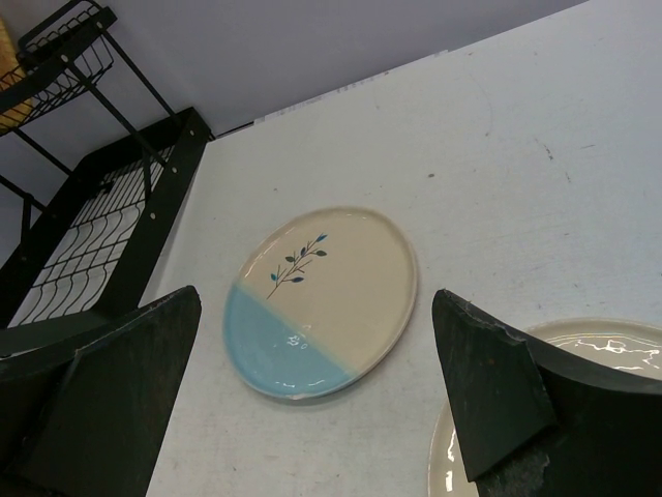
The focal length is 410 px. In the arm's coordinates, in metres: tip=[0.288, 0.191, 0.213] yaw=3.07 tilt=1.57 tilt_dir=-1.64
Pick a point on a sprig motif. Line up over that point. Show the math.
Sprig motif: at (297, 266)
Spot straight below the gripper: (443, 432)
Offset right in the picture ≈ -0.124 m
Offset up in the picture ≈ 0.179 m
Picture right, in the arm's axes = (cos(yaw), sin(yaw)) = (cos(3.07), sin(3.07)) = (-0.997, 0.072)
Picture up, in the arm's axes = (-sin(yaw), cos(yaw)) = (-0.072, -0.997)
Move = offset right × picture right + offset up × picture up = -0.124 × (-0.997, 0.072) + 0.179 × (-0.072, -0.997) = (0.111, -0.187) m
Goal = tip + move = (0.288, 0.191) + (0.111, -0.187) = (0.399, 0.004) m
Length of the move = √(0.111² + (-0.187)²) = 0.217 m
Lined up already (within 0.02 m)? 0.217 ≥ 0.02, so no
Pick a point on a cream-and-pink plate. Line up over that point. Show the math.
Cream-and-pink plate: at (600, 353)
Spot straight below the gripper: (443, 432)
Offset right in the picture ≈ 0.111 m
Offset up in the picture ≈ 0.037 m
Picture right, in the arm's axes = (cos(yaw), sin(yaw)) = (cos(3.07), sin(3.07)) = (-0.997, 0.072)
Picture up, in the arm's axes = (-sin(yaw), cos(yaw)) = (-0.072, -0.997)
Move = offset right × picture right + offset up × picture up = 0.111 × (-0.997, 0.072) + 0.037 × (-0.072, -0.997) = (-0.113, -0.029) m
Goal = tip + move = (0.288, 0.191) + (-0.113, -0.029) = (0.175, 0.162) m
Length of the move = √((-0.113)² + (-0.029)²) = 0.117 m
Lined up already (within 0.02 m)? 0.117 ≥ 0.02, so no
